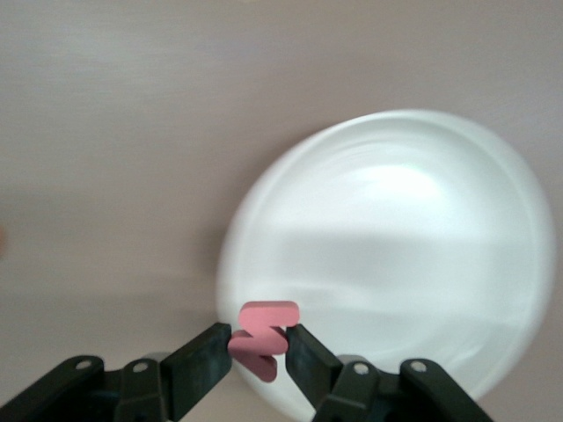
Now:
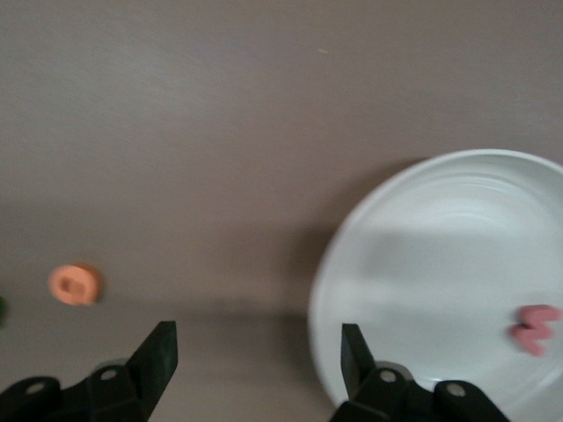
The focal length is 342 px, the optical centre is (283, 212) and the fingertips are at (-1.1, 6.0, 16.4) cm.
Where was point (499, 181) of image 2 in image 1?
[412, 147]
